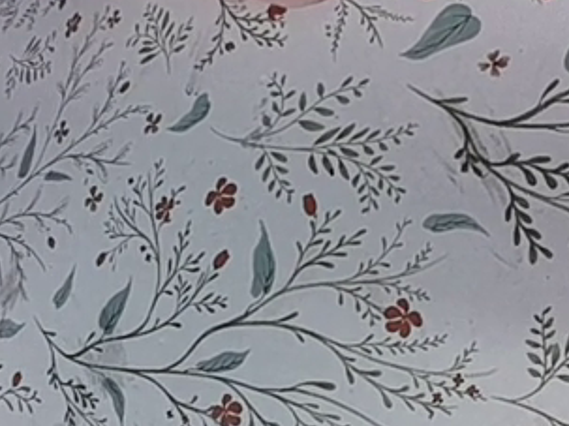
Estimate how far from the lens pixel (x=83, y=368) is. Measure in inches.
Close to 12.6 in.
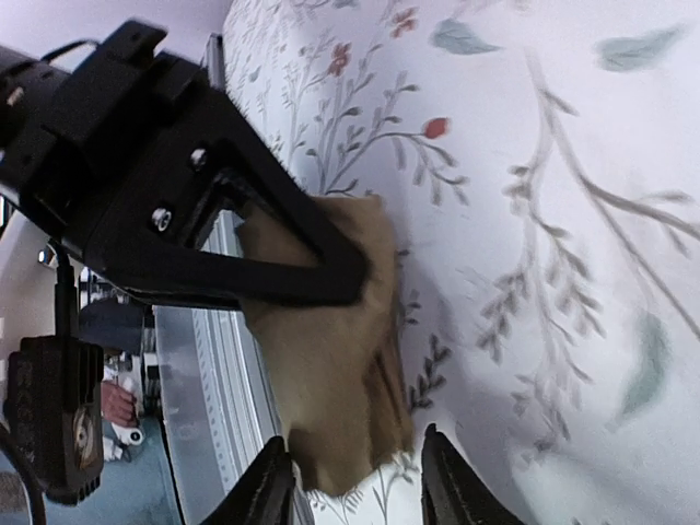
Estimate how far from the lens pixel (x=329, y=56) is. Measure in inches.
Close to 6.8 in.
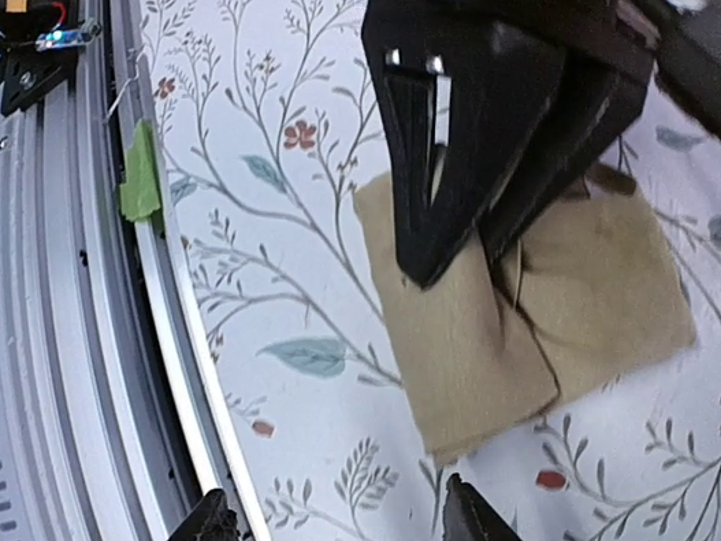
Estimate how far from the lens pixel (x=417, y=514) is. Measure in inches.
Close to 5.7 in.
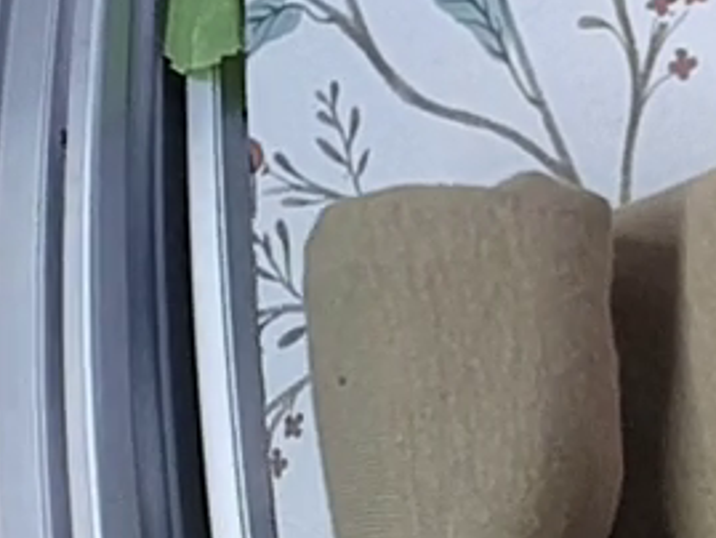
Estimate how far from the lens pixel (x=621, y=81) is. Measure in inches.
Close to 4.7 in.
